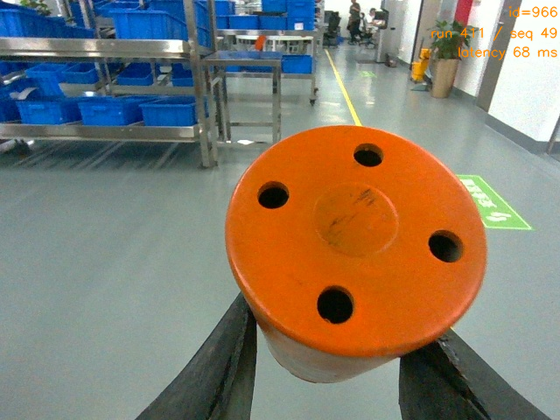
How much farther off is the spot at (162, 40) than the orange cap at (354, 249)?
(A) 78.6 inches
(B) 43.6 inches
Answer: A
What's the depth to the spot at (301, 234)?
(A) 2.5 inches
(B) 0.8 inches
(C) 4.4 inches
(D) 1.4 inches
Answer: A
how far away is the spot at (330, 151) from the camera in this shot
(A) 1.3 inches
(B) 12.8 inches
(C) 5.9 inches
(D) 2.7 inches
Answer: D
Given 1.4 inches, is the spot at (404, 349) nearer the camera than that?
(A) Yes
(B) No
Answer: B
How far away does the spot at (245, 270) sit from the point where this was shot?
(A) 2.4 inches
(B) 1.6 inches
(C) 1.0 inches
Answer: A
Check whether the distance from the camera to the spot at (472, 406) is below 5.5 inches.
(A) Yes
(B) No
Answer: A
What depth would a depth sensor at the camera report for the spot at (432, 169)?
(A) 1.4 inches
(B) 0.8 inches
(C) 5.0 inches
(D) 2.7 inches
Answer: D
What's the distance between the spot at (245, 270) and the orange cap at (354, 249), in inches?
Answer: 0.8 inches.
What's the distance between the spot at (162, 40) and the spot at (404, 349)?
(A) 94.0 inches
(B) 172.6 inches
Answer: A
